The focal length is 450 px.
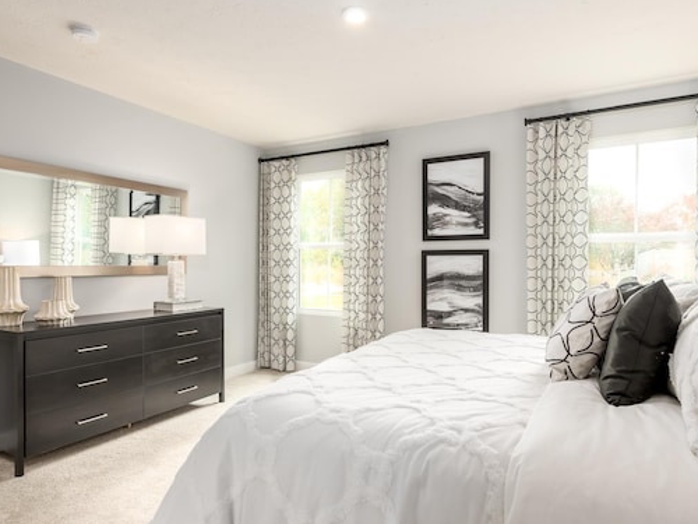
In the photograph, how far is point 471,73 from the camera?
3.26 metres

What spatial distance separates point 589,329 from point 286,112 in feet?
10.5

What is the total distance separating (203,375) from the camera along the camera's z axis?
3.74 metres

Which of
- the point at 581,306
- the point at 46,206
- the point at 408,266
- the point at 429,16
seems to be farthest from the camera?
the point at 408,266

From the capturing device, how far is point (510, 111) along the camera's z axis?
13.2ft

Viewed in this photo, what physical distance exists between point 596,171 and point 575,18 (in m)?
1.57

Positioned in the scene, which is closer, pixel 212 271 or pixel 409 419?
pixel 409 419

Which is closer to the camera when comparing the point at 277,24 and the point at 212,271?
the point at 277,24

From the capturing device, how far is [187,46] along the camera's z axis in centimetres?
282

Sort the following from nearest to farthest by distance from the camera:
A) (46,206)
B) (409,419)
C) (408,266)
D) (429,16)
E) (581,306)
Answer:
(409,419) → (581,306) → (429,16) → (46,206) → (408,266)

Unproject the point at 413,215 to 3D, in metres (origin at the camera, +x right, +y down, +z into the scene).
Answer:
(0.64, -0.45, 4.46)

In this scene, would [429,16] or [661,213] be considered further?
[661,213]

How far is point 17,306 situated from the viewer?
2.80m

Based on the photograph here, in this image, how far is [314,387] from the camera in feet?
5.60

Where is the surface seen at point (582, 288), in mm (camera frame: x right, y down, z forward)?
(1873, 214, 3651)

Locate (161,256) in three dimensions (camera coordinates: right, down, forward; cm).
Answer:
(-169, -5, 406)

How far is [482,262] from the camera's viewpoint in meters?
4.11

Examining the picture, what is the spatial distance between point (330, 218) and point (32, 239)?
9.05 feet

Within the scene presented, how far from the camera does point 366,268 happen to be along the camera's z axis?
4.59 meters

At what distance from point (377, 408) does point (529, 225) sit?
288 centimetres

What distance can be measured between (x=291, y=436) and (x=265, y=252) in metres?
3.89

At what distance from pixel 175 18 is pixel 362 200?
247 centimetres

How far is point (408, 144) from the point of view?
450cm
